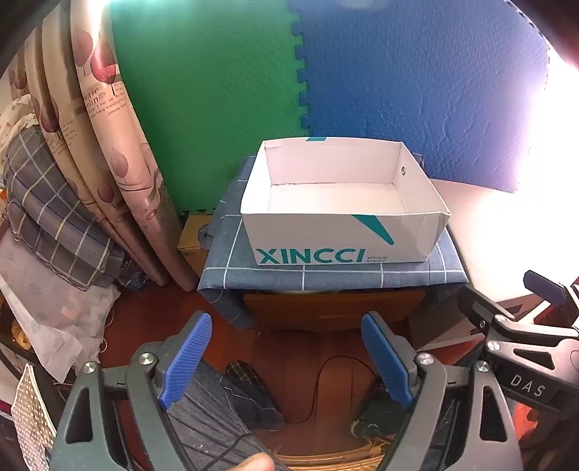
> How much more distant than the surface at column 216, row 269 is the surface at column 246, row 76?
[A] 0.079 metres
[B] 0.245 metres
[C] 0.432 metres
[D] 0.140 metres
[A]
